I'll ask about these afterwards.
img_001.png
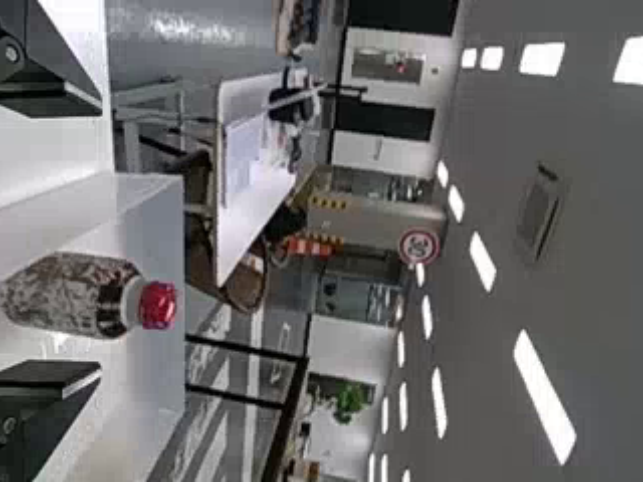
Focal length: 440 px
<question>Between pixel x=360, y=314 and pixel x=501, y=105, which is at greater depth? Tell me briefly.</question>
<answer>The farther one is pixel x=360, y=314.</answer>
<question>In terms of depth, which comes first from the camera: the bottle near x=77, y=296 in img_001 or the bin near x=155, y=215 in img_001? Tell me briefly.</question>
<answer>The bottle, by the look of it.</answer>
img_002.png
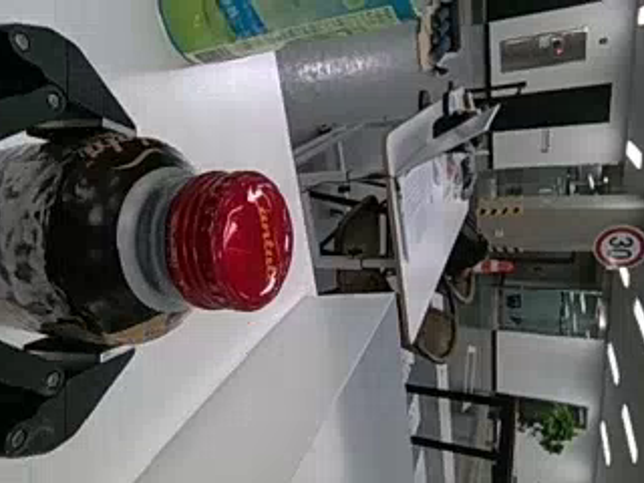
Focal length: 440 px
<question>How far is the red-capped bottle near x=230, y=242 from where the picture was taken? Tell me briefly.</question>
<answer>Its depth is about 0.4 ft.</answer>
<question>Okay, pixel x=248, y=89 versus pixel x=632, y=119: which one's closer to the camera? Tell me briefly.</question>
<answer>Pixel x=248, y=89, I think.</answer>
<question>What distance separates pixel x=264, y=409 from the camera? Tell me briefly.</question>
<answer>Somewhere near 0.9 ft.</answer>
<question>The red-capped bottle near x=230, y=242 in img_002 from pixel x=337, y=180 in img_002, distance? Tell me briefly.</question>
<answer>That's roughly 3.8 ft.</answer>
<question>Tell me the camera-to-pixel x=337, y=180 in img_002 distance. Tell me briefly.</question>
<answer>It's about 4.1 ft away.</answer>
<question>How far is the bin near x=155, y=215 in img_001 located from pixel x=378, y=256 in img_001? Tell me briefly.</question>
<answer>About 43.3 ft, straight-line.</answer>
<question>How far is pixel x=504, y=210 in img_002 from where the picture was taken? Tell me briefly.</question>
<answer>Somewhere near 25.9 ft.</answer>
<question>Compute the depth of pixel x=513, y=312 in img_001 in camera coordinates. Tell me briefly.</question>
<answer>Depth: 14.7 ft.</answer>
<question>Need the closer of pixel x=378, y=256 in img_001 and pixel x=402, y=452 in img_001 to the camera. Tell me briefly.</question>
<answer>It's pixel x=402, y=452 in img_001.</answer>
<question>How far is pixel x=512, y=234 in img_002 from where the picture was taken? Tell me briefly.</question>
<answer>The depth is 26.3 ft.</answer>
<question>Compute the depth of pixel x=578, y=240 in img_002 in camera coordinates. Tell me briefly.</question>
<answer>Maybe 24.8 ft.</answer>
